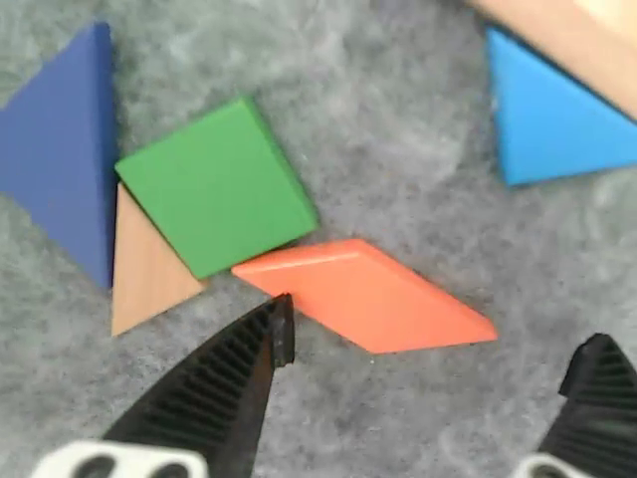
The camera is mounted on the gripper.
Query: How far does the camera sit from the dark blue triangle at <61, 149> in inches? No need to be exact. Reply in plain English.
Result: The distance from the camera to the dark blue triangle at <61, 149> comes out to 4 in.
Query: Is the orange parallelogram at <368, 293> nearer to the camera than the light blue triangle at <551, 110>, or the other way round? Reply in plain English.
Result: Looking at the light blue triangle at <551, 110> and the orange parallelogram at <368, 293>, the camera sits closer to the light blue triangle.
Query: camera to the small wood-coloured triangle at <144, 263> distance pls
(in inches) No need to be exact. Reply in plain English.
Result: The small wood-coloured triangle at <144, 263> is at a depth of 5 in.
Query: Depth check: is the spot at <480, 285> in front of the green square at <214, 189> from the camera's point of view? Return a boolean.
Result: False
Query: Which of these two is further from the camera: the spot at <191, 19>, the spot at <437, 262>? Reply in plain English.
Result: Of the pair the spot at <191, 19> and the spot at <437, 262>, the one farther out is the spot at <437, 262>.
